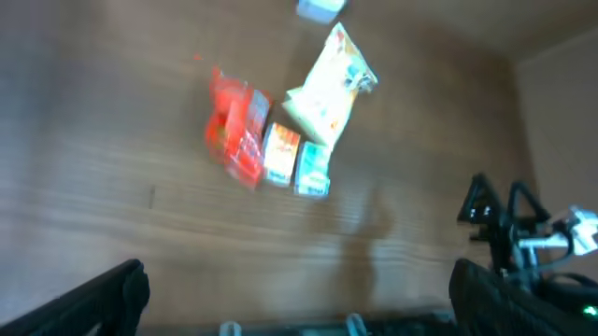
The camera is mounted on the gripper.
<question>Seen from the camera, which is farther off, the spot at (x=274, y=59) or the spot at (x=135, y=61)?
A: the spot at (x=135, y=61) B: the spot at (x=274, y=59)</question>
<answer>B</answer>
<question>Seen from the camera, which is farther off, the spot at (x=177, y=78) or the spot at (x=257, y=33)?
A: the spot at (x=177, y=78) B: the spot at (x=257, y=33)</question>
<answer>B</answer>
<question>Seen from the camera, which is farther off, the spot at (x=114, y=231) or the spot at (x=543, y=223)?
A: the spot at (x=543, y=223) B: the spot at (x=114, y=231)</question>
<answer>A</answer>
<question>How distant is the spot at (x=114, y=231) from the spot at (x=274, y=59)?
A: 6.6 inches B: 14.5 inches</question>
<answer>B</answer>
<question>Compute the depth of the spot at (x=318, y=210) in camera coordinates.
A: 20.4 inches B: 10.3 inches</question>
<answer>A</answer>
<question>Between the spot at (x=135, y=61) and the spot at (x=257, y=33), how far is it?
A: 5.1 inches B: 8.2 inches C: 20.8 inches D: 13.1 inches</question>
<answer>B</answer>
